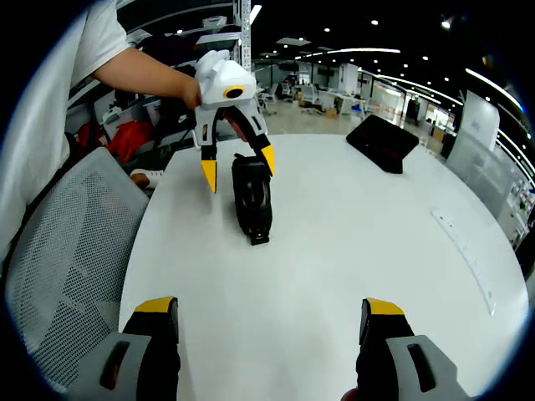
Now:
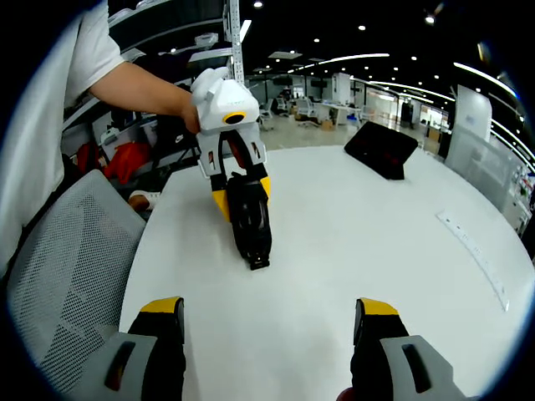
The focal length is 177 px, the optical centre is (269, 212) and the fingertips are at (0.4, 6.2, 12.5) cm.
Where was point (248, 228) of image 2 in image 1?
[251, 205]
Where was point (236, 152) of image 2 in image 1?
[238, 127]
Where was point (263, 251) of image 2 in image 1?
[264, 227]
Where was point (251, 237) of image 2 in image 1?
[253, 214]
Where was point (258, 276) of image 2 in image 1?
[258, 253]
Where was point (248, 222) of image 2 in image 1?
[251, 200]
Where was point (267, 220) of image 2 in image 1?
[268, 198]
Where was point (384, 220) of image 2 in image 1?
[380, 210]
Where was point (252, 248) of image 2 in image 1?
[253, 224]
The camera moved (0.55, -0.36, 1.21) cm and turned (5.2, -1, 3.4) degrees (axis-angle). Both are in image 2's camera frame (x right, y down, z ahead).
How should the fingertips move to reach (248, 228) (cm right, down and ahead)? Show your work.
Match in image 1: (251, 205)
Lens distortion: small
Corrected for the turn = (251, 205) rotated by (-5.2, 1, -3.4) degrees = (254, 222)
Shift in x = 254 - 248 = 6 px, too small to triangulate
Estimated depth ≈ 19.6 cm
Right of the camera = (x - centre x) × depth / focal length = (248 - 269) × 19.6 / 177 = -2.3 cm
Down from the camera = (y - centre y) × depth / focal length = (228 - 212) × 19.6 / 177 = 1.8 cm
Offset = (right, down, depth) - fingertips = (-2.3, 1.8, 19.6) - (0.4, 6.2, 12.5) = (-2.7, -4.4, 7.1) cm
Would closing now pinch that exact spot? no
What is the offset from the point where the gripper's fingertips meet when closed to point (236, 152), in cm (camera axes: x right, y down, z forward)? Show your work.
Match in image 1: (238, 127)
Lens distortion: small
Corrected for the turn = (238, 127) rotated by (-5.2, 1, -3.4) degrees = (238, 148)
Shift in y = 148 - 152 = -4 px, too small to triangulate
Estimated depth ≈ 25.7 cm
Right of the camera ≈ -5.0 cm
Down from the camera ≈ -9.2 cm
Offset = (right, down, depth) - fingertips = (-5.0, -9.2, 25.7) - (0.4, 6.2, 12.5) = (-5.4, -15.4, 13.2) cm
Would closing now pinch that exact spot? no
